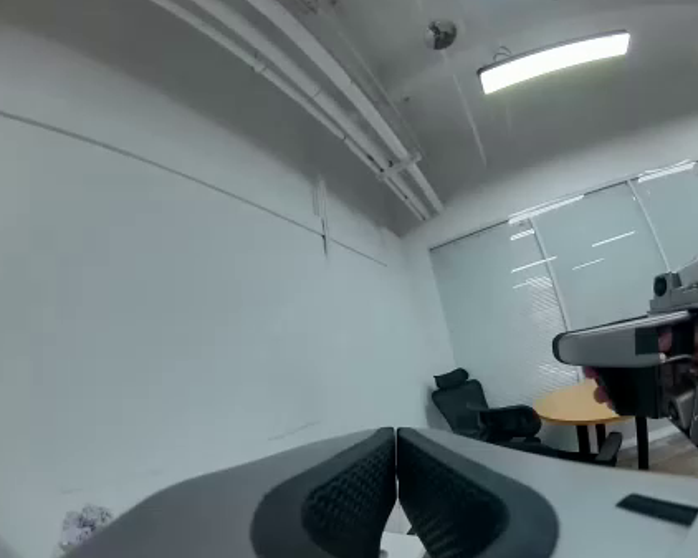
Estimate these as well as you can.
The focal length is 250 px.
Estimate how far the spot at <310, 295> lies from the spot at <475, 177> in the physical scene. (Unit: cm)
219.3
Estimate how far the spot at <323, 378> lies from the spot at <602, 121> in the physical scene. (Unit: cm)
352.9
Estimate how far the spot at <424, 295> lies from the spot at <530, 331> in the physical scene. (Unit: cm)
105.8
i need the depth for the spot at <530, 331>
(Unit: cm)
174.5
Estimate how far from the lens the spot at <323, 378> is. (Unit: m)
1.152
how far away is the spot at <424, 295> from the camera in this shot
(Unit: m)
2.382
